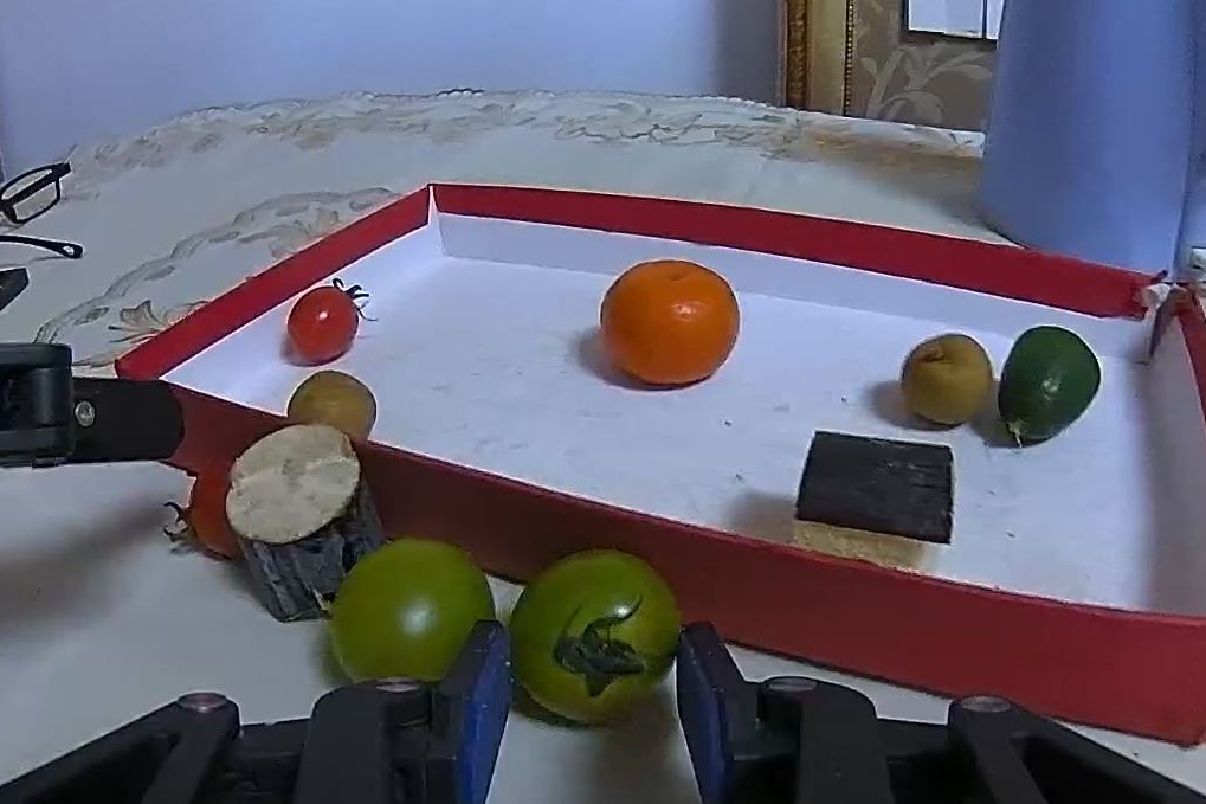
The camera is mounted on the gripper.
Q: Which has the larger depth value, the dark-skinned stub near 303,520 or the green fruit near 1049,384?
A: That would be the green fruit.
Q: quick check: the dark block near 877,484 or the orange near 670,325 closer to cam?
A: The closer one is the dark block.
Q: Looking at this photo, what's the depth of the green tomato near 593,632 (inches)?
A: About 5.4 in.
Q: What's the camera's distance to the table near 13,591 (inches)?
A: Approximately 8.2 in.
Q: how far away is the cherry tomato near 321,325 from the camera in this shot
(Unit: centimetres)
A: Maybe 30.4 cm.
